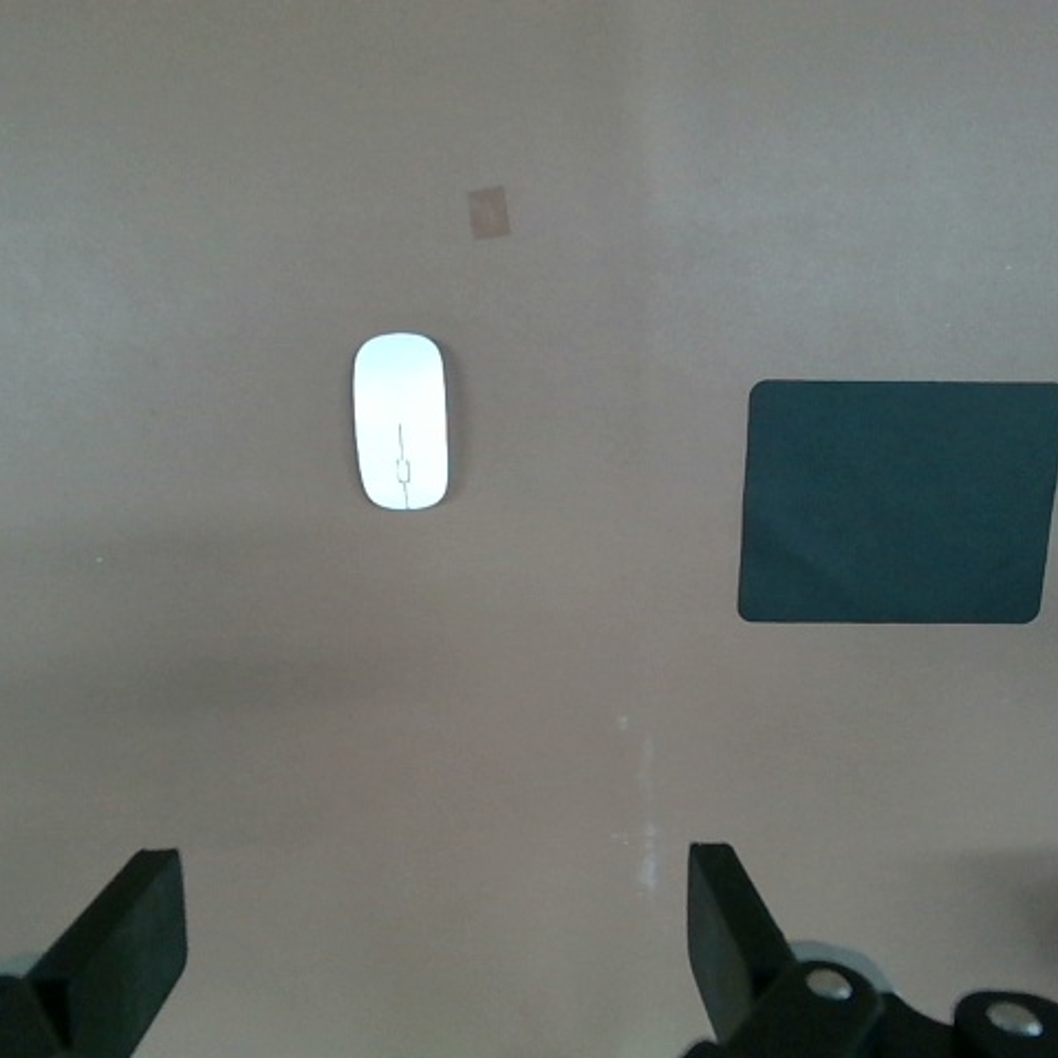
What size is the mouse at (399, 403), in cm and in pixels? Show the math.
Real size ~ 11.3 cm
Edges: (397, 333), (404, 509)
Apparent size = sqrt((404 - 397)**2 + (509 - 333)**2) = 176 px
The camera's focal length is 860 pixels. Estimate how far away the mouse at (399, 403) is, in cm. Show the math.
Distance = focal length * real size / apparent size = 860 * 11.3 / 176 = 55.2 cm
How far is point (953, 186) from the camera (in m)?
0.526
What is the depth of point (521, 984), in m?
0.640
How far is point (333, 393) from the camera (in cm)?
55.5
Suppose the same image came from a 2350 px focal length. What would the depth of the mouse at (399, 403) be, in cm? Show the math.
Distance = focal length * real size / apparent size = 2350 * 11.3 / 176 = 150.9 cm
